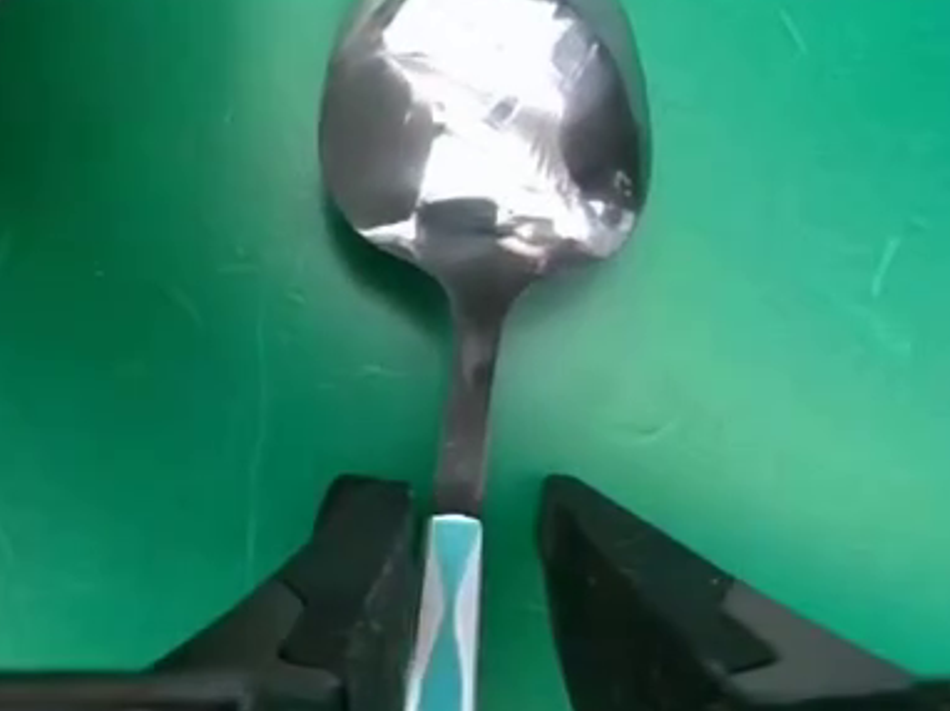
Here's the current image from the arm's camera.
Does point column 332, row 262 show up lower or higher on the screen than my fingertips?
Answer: Higher
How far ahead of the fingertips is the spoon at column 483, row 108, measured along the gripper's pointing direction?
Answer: Around 5 millimeters
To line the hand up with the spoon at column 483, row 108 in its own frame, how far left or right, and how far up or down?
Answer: 1 millimeter to the left and 52 millimeters up
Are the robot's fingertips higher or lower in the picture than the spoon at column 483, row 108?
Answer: Lower
